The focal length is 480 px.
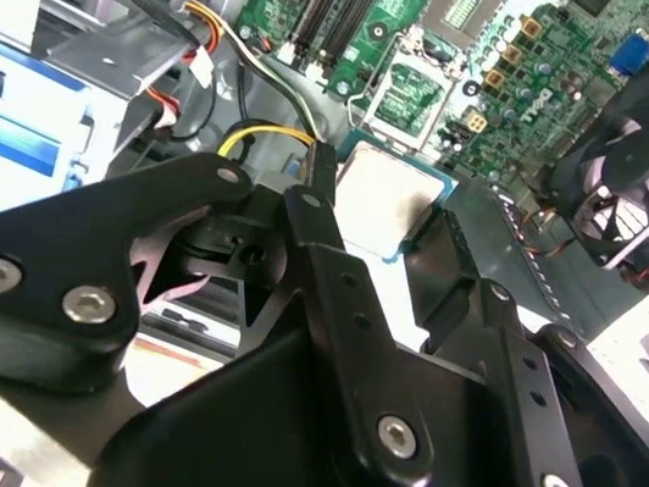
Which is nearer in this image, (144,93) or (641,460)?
(641,460)

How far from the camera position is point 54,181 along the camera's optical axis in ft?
0.660

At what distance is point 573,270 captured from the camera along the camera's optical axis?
28.8 cm

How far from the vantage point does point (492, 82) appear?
1.024 ft

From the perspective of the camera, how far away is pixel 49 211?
7.8cm

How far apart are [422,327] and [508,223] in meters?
0.227

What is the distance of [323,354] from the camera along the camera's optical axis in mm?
74

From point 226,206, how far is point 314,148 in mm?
49

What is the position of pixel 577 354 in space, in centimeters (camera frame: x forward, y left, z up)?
(11.0, -5.9, -2.6)

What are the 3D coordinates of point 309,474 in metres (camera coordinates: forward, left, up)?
(0.061, 0.002, -0.029)

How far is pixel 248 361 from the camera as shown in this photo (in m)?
0.073

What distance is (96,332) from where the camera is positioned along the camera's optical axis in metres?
0.064

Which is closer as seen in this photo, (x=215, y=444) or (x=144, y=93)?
(x=215, y=444)

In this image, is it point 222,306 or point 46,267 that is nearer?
point 46,267

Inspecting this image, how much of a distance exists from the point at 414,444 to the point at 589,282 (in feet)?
0.835

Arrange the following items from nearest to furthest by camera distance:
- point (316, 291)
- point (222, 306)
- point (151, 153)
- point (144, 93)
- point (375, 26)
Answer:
point (316, 291) < point (222, 306) < point (144, 93) < point (375, 26) < point (151, 153)

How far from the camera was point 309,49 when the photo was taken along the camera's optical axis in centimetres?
30.6

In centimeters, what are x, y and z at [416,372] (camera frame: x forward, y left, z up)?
(8.5, -1.6, -2.3)

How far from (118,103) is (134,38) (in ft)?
0.184

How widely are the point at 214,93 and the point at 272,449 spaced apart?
12.05 inches

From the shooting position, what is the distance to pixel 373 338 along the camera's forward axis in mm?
78

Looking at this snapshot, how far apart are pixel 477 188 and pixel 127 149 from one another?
0.814 ft

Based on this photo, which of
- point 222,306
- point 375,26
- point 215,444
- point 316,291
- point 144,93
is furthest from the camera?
point 375,26
